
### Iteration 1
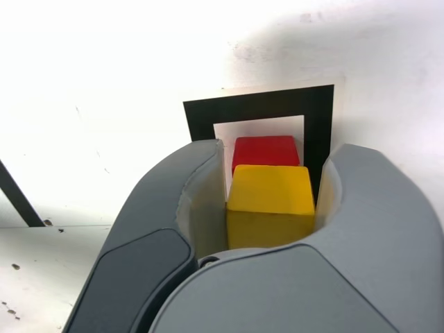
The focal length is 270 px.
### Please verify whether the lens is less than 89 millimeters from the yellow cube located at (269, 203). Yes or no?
no


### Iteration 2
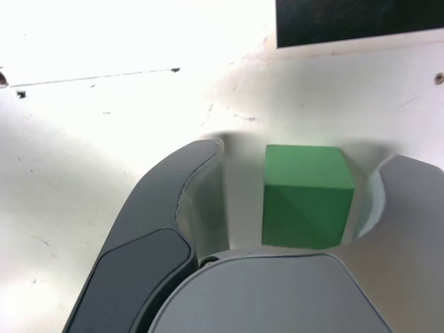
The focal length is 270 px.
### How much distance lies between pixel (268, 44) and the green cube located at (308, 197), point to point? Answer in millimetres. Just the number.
74

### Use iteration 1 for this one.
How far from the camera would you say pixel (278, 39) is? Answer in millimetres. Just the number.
156

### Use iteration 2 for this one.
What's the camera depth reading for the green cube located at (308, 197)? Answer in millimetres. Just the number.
116

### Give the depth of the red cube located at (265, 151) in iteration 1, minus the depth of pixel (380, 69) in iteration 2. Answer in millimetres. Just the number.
45

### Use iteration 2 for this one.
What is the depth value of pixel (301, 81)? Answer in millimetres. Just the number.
134

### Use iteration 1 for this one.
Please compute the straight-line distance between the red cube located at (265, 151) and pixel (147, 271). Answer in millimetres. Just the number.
120

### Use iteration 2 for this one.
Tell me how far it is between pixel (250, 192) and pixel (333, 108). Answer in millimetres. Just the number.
70

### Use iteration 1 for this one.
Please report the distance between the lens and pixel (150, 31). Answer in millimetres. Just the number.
162

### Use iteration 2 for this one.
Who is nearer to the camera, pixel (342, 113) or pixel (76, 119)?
pixel (342, 113)

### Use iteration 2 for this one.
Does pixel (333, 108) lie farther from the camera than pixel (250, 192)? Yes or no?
no

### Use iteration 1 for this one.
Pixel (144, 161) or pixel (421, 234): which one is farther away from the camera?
pixel (144, 161)

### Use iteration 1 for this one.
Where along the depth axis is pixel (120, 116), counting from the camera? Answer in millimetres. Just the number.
194

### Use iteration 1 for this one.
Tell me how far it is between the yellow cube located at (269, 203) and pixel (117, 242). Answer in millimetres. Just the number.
69

